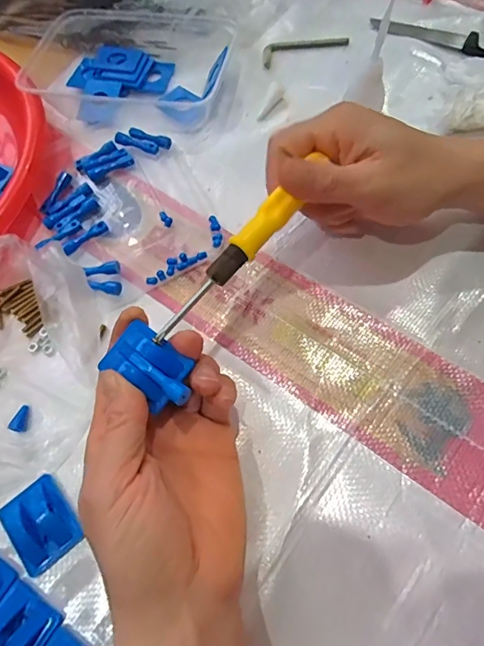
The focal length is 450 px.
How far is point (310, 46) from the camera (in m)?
0.410
